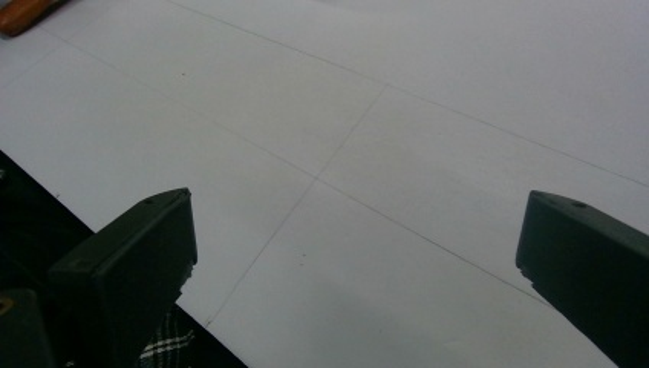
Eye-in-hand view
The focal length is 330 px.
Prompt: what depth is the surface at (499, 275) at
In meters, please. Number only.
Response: 0.178

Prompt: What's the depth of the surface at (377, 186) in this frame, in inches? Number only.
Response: 8.3

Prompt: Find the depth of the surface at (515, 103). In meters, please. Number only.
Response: 0.228

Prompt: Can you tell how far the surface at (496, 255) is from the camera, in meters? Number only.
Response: 0.183

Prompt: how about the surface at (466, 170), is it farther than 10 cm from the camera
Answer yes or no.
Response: yes

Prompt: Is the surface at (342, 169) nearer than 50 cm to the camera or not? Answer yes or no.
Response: yes

